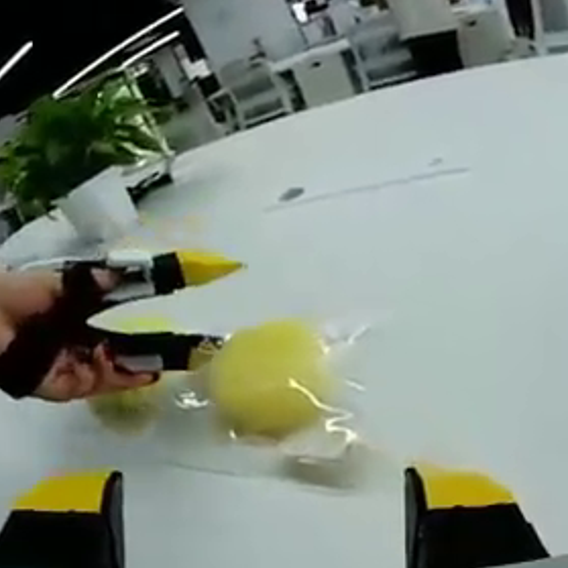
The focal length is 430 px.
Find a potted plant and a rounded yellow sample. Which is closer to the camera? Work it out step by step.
Potted plant: pixel (64, 161), depth ≈ 72.3 cm
Rounded yellow sample: pixel (267, 379), depth ≈ 25.8 cm
Comparison: 25.8 < 72.3
Closer to the camera: rounded yellow sample
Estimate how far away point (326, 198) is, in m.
0.550
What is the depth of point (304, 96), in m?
3.073
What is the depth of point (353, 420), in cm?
25.2
